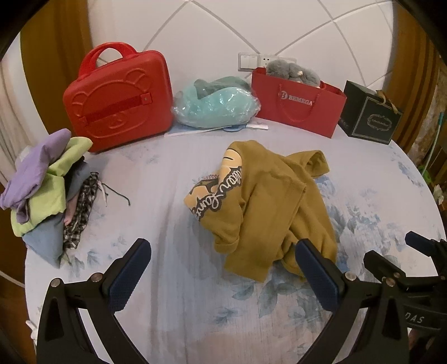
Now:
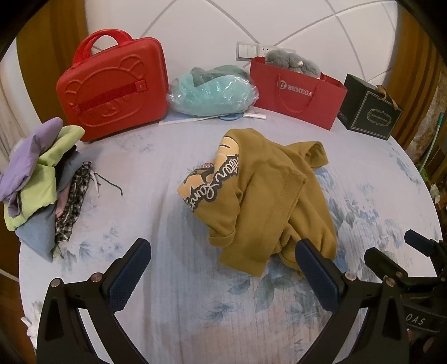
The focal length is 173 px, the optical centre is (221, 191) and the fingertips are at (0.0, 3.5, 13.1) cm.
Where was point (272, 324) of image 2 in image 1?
[276, 328]
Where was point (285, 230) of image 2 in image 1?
[286, 236]
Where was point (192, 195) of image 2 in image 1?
[198, 205]
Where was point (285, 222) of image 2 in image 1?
[286, 229]
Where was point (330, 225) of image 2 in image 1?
[330, 231]
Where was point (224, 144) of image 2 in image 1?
[227, 156]
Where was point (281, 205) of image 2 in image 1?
[282, 213]
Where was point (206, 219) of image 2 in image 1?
[211, 227]
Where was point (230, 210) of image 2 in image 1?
[234, 218]
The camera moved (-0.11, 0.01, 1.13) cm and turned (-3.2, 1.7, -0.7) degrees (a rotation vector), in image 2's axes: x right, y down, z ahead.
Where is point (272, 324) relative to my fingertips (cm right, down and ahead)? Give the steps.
Same point in image 1: (276, 328)
Lens distortion: too large to triangulate
Depth ≈ 17.9 cm
Right of the camera ≈ 7.0 cm
Down from the camera ≈ 18.2 cm
From the fingertips = (right, down, depth) − fingertips = (7.0, 18.2, 17.9) − (0.0, 3.5, 13.1) = (7.0, 14.7, 4.8) cm
Between the fingers? no
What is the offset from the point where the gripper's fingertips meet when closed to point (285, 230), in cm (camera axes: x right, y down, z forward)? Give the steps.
Same point in image 1: (286, 236)
Lens distortion: small
Without the rotation = (286, 236) rotated by (3.2, -1.7, 0.7) degrees = (279, 226)
Shift in x = 279 − 285 = -6 px, too small to triangulate
Depth ≈ 17.7 cm
Right of the camera ≈ 6.9 cm
Down from the camera ≈ 4.2 cm
From the fingertips = (right, down, depth) − fingertips = (6.9, 4.2, 17.7) − (0.0, 3.5, 13.1) = (6.9, 0.7, 4.6) cm
Between the fingers? no
